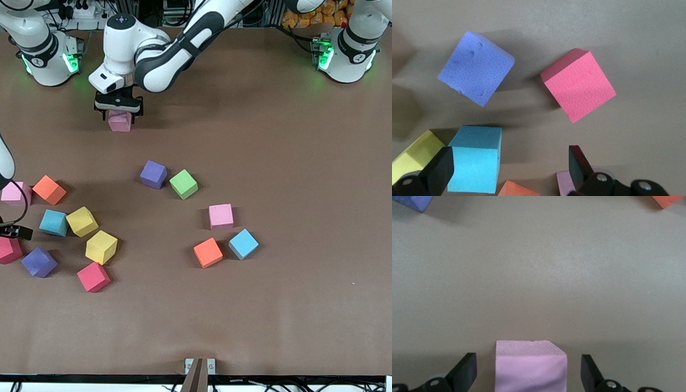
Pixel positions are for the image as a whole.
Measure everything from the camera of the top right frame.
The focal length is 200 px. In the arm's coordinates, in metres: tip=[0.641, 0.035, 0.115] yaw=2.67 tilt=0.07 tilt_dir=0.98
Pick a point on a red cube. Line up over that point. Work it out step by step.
Red cube: pixel (578, 84)
Going straight down, the gripper lands at: (516, 104)
Gap right in the picture ≈ 0.069 m
Gap up in the picture ≈ 0.040 m
Picture right, in the arm's axes = (cos(yaw), sin(yaw)) = (cos(2.67), sin(2.67)) = (-0.891, 0.454)
Picture up, in the arm's axes = (-sin(yaw), cos(yaw)) = (-0.454, -0.891)
Move = gap right × picture right + gap up × picture up = 0.069 × (-0.891, 0.454) + 0.040 × (-0.454, -0.891) = (-0.080, -0.004) m
Goal = tip + move = (0.641, 0.035) + (-0.080, -0.004) = (0.561, 0.031) m
Length of the move = √((-0.080)² + (-0.004)²) = 0.080 m
Lined up before moving (within 0.02 m)? 0.080 ≥ 0.02, so no
